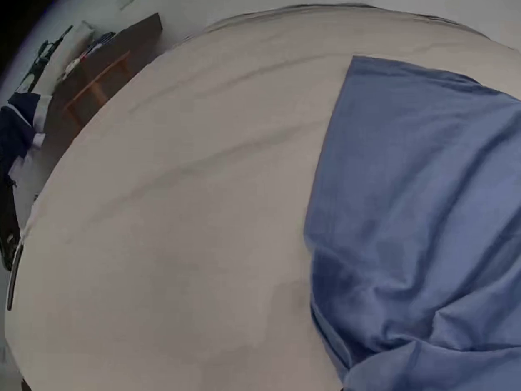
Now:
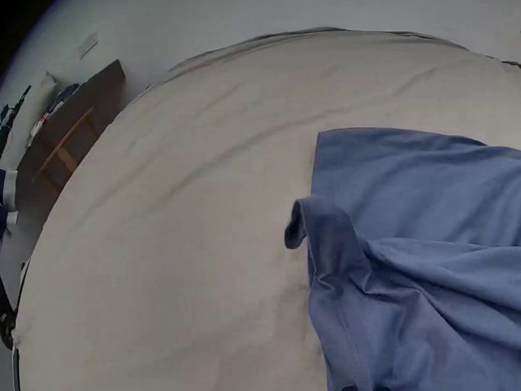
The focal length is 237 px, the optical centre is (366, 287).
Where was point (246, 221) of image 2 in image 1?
[291, 93]
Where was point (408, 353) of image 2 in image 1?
[409, 170]
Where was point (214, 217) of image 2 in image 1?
[264, 92]
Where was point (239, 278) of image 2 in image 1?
[281, 117]
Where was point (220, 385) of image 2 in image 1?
[246, 172]
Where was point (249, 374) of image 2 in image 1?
[275, 163]
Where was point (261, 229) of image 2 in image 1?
[303, 97]
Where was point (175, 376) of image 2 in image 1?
[204, 173]
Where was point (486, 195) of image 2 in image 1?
[479, 107]
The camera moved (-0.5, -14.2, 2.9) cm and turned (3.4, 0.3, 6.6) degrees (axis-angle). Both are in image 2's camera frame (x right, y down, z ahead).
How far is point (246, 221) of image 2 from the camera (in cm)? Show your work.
In image 1: (291, 93)
Lens distortion: too large to triangulate
Depth ~ 19.1 cm
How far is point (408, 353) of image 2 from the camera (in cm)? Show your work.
In image 1: (409, 170)
Lens distortion: too large to triangulate
Depth ~ 16.7 cm
